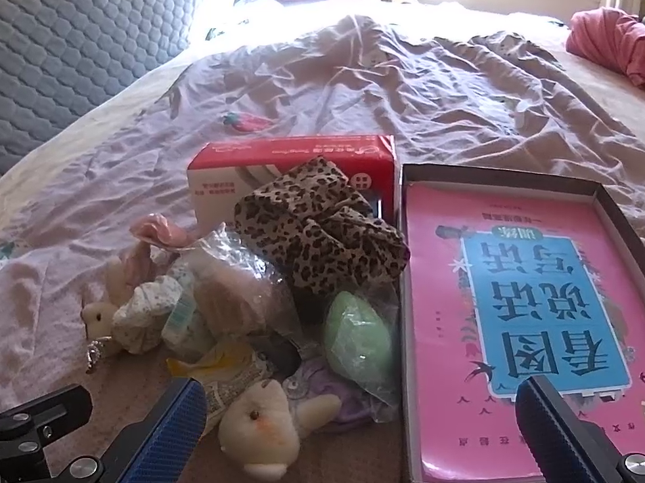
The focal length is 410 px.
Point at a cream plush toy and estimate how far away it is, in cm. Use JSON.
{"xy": [265, 426], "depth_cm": 19.3}
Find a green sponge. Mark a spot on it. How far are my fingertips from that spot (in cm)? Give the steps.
Where the fingertips would meet: pixel (368, 379), depth ≈ 12.9 cm
Green sponge: pixel (363, 340), depth ≈ 22.6 cm
Forward = object depth − fingertip depth = 22.6 − 12.9 = 9.7 cm
Right of the fingertips ≈ -0.2 cm
Down from the fingertips ≈ 0.4 cm
Total distance = √(forward² + right² + down²) = √(9.7² + (-0.2)² + 0.4²) = 9.7 cm
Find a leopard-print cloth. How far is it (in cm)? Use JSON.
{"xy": [317, 229], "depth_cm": 24.2}
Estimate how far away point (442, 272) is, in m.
0.321
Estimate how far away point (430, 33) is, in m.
0.930
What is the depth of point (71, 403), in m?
0.131
